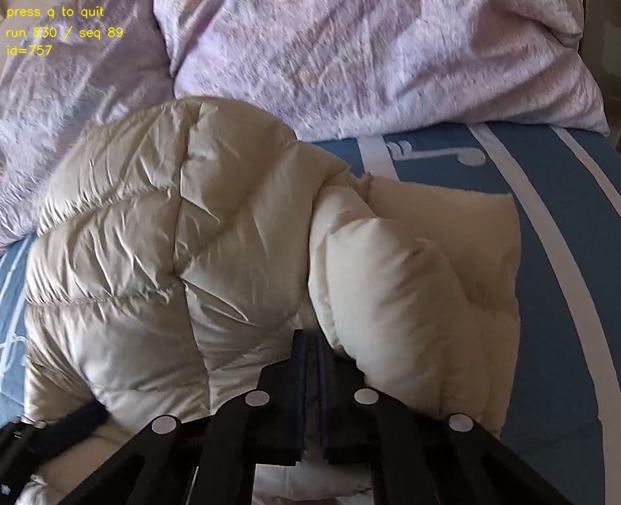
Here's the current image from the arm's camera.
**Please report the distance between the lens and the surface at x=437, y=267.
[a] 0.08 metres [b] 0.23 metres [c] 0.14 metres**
a

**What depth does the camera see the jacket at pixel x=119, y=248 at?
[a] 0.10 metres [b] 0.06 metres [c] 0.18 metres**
a

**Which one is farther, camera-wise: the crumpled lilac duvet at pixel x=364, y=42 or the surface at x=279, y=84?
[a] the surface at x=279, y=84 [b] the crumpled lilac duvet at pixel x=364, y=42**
a

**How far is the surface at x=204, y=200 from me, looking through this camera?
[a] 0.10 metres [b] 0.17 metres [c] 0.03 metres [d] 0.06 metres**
a

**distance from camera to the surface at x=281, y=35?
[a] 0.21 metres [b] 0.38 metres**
a

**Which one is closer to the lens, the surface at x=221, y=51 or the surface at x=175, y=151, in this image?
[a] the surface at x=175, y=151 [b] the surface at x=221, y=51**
a

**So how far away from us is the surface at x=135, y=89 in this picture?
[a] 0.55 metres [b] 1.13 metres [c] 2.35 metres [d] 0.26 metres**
d

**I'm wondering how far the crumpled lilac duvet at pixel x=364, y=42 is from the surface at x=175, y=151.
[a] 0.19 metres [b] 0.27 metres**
a

